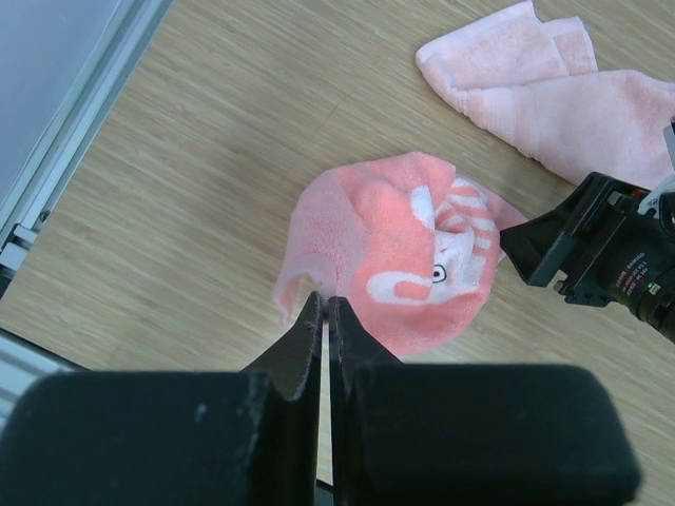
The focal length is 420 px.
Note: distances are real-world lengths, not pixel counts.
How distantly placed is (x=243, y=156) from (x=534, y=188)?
0.974ft

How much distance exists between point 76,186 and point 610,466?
1.442 ft

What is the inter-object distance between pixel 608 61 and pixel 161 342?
540mm

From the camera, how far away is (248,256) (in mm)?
394

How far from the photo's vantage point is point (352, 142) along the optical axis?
0.405 meters

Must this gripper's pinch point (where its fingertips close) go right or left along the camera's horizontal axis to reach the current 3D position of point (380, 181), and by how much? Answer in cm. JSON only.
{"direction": "right", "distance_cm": 3.5}

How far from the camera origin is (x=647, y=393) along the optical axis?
44.1cm

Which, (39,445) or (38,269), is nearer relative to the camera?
(39,445)

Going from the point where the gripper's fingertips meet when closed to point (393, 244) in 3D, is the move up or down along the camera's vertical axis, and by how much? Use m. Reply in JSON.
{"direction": "up", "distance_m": 0.027}

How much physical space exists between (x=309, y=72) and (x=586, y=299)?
0.321m

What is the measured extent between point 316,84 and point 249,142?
0.286ft

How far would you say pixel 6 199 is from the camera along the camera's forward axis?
38.1 cm

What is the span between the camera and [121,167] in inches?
14.97

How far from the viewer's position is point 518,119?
39.5cm

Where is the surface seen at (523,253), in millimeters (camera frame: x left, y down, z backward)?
(-162, -2, -360)

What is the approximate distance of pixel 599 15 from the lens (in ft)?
1.437

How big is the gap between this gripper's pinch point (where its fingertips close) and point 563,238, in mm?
246

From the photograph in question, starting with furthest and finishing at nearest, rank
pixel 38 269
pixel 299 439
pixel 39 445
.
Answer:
pixel 38 269
pixel 299 439
pixel 39 445

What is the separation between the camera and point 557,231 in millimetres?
328

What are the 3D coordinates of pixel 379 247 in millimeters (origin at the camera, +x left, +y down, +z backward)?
(-31, -6, -321)

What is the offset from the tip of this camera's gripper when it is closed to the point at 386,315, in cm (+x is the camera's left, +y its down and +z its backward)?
(-4.3, 3.1, -19.2)

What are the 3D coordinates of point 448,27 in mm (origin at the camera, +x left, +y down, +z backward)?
(-112, -232, -418)

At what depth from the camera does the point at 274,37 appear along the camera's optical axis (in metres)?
0.397

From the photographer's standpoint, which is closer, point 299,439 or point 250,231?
point 299,439

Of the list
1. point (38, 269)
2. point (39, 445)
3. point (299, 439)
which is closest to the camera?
point (39, 445)

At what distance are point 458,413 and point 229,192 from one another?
38.3 cm

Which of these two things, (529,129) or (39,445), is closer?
(39,445)
